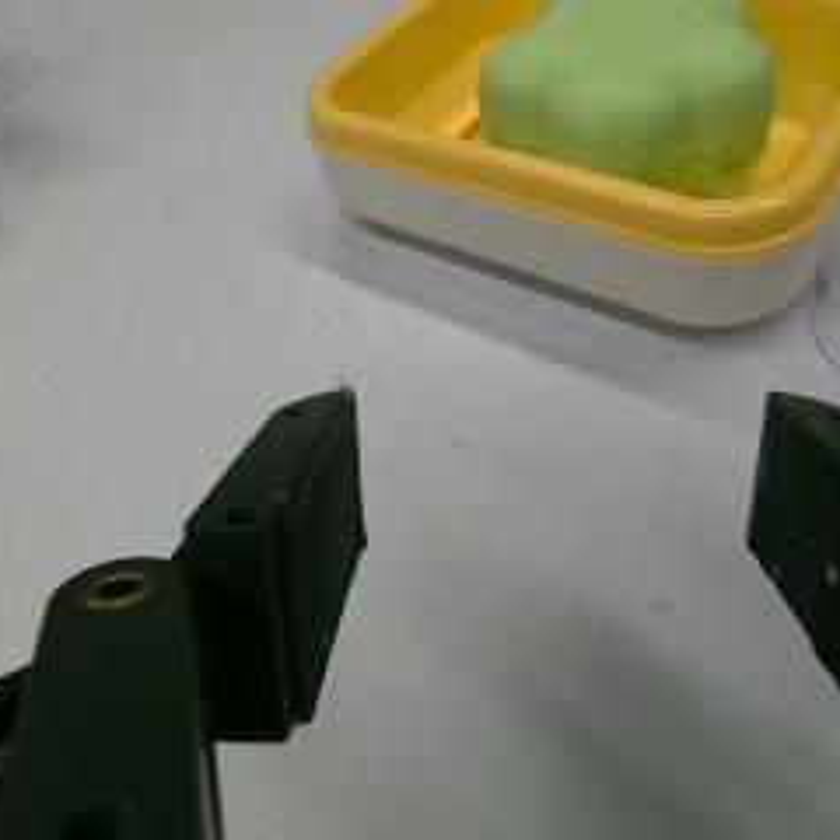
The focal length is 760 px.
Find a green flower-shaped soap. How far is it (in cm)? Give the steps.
Position in the image: (631, 85)
Opposite edges: (481, 98), (771, 98)
Span in pixels = 771 - 481 = 290 px
True span ≈ 6.2 cm
Depth = focal length · true span / span in pixels = 760 · 6.2 / 290 = 16.2 cm
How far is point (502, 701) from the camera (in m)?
0.128
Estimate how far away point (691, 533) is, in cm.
14.1
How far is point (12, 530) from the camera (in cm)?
16.7
